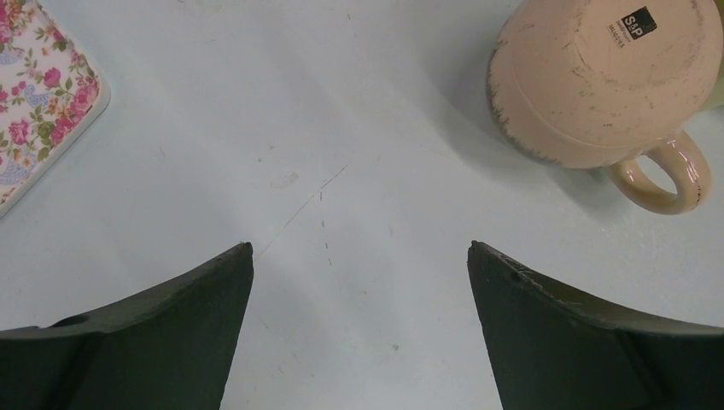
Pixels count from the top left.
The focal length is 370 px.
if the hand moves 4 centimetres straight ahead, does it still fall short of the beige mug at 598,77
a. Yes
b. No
a.
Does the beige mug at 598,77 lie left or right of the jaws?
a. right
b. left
a.
